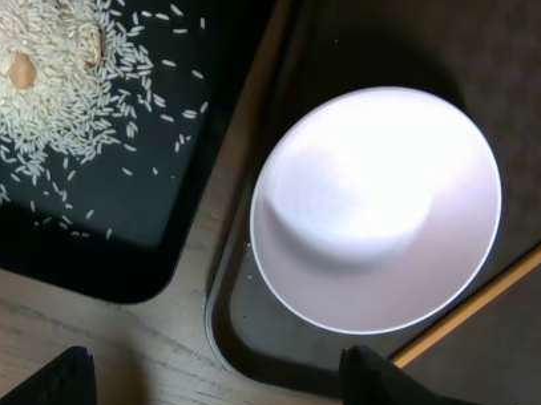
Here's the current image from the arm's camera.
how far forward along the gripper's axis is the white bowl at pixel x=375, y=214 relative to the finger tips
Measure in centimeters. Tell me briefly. The white bowl at pixel x=375, y=214: 14.9 centimetres.
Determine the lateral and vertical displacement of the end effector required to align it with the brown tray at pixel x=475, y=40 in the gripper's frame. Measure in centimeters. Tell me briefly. You'd move 13.8 centimetres to the right and 5.6 centimetres up.
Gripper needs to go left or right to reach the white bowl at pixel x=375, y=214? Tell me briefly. right
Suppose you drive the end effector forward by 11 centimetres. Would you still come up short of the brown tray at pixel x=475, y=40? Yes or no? yes
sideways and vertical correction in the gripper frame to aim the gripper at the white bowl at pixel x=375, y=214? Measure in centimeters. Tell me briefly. It's 9.1 centimetres to the right and 3.4 centimetres down.
